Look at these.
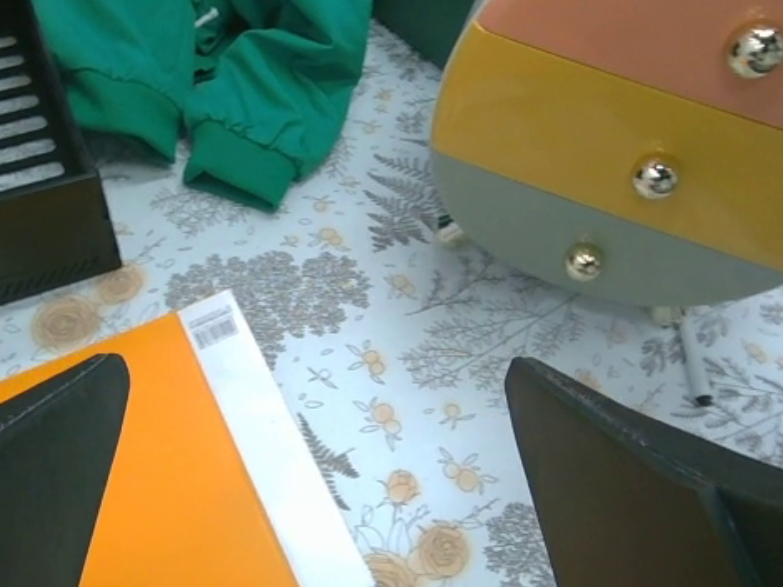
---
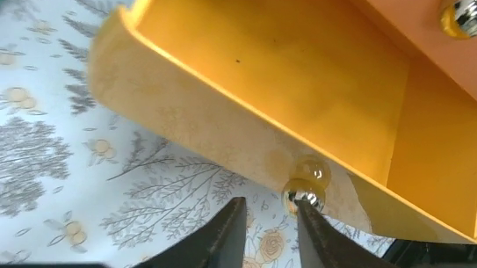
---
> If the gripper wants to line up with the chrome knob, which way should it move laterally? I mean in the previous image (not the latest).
Right
